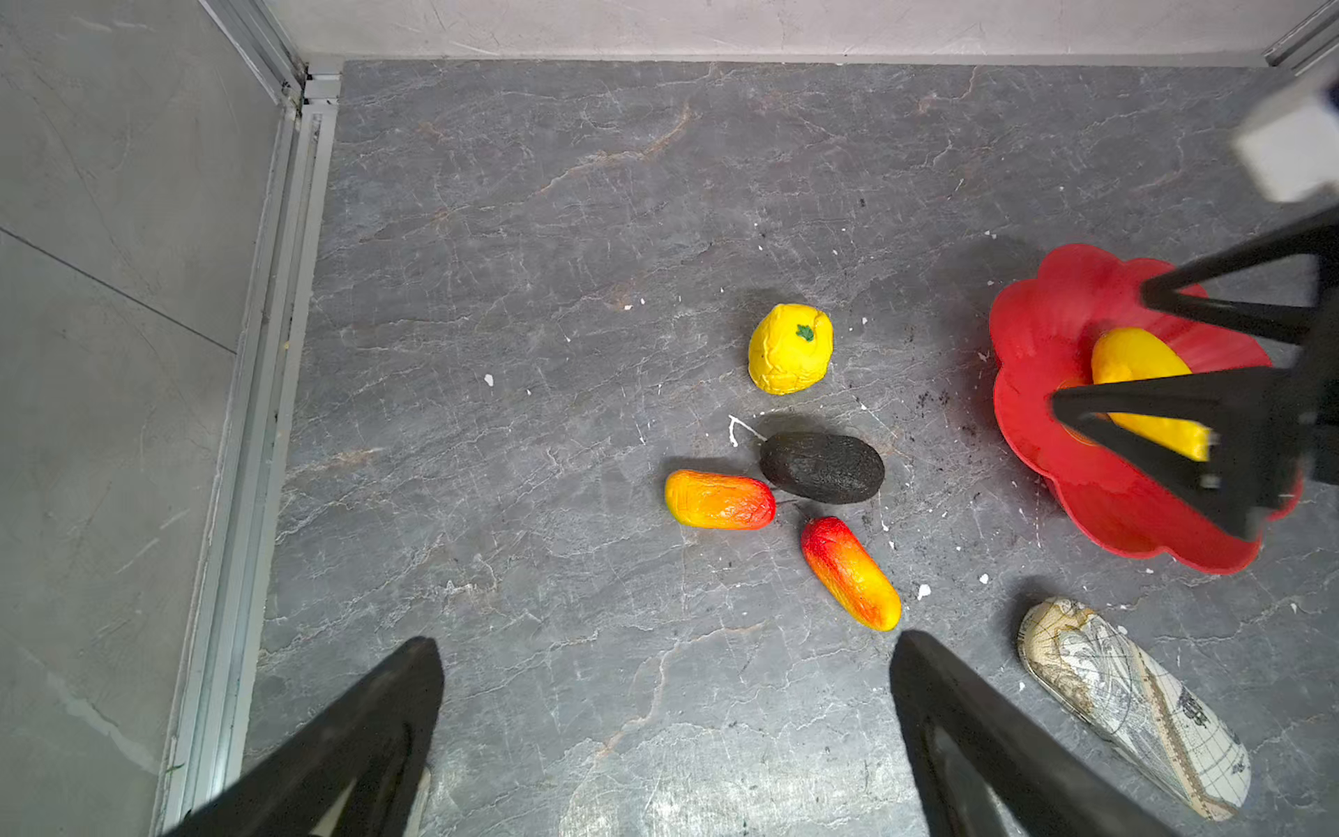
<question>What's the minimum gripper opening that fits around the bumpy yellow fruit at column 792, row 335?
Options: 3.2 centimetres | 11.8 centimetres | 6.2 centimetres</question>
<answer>6.2 centimetres</answer>
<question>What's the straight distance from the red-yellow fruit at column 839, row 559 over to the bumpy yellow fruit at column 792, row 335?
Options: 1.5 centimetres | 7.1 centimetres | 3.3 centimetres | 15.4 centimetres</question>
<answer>15.4 centimetres</answer>
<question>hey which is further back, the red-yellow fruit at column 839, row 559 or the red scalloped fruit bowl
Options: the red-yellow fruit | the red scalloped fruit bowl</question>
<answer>the red scalloped fruit bowl</answer>
